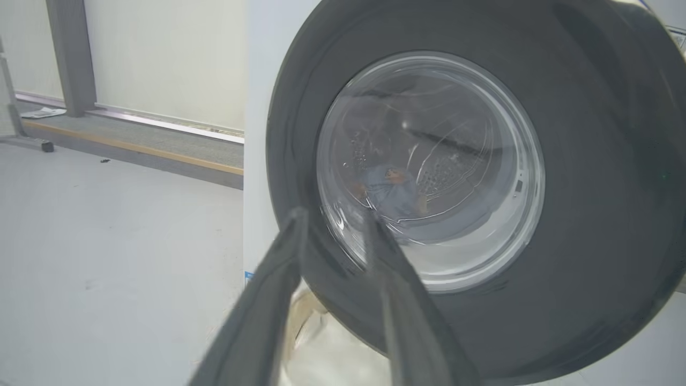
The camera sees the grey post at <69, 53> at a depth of 133.5 cm.
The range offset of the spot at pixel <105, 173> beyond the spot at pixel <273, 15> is 88.4 cm.
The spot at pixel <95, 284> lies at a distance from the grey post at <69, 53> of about 142.5 cm.
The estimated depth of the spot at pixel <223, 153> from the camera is 134.5 cm.
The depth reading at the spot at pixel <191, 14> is 121.3 cm.
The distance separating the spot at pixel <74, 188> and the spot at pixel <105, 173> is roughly 17.6 cm.
